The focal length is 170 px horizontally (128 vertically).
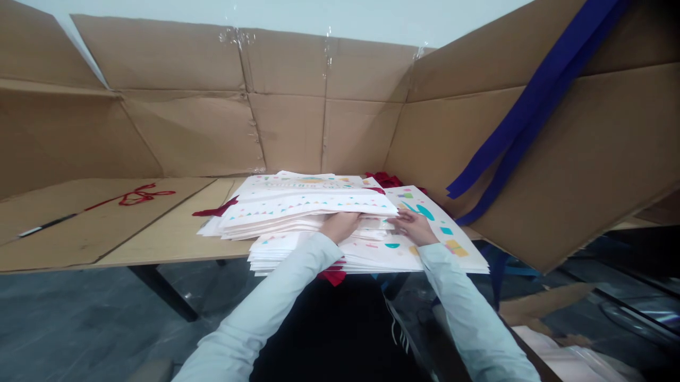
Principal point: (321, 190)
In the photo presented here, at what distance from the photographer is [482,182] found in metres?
0.451

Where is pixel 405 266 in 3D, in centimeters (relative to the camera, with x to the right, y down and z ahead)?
(17.0, 20.6, 34.1)

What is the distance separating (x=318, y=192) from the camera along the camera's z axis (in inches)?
17.29

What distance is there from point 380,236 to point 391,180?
17.68 inches

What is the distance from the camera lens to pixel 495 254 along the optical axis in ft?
1.577

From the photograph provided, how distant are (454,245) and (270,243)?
1.385 feet

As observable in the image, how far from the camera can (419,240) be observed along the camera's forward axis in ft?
1.189

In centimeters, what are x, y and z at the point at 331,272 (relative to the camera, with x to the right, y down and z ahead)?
(1.8, 21.3, 32.8)

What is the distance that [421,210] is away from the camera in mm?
515

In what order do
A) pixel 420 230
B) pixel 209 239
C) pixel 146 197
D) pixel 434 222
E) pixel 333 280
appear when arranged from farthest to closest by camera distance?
pixel 146 197
pixel 434 222
pixel 209 239
pixel 420 230
pixel 333 280

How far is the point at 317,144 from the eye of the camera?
30.69 inches

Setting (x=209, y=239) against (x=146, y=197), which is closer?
(x=209, y=239)

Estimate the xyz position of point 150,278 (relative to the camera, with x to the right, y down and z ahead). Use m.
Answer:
(-0.560, 0.380, 0.545)

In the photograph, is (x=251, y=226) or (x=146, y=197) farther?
(x=146, y=197)

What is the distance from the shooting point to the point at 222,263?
1.050 meters

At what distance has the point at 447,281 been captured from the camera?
0.303m

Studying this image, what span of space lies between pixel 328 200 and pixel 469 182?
351 millimetres

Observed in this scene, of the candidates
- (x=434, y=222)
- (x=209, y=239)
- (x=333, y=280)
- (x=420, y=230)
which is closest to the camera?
(x=333, y=280)

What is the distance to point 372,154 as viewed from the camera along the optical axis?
33.46 inches

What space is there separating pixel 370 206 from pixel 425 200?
308mm

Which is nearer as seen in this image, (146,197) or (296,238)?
(296,238)

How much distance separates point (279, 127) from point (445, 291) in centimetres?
82.7

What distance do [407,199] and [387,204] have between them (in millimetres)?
244
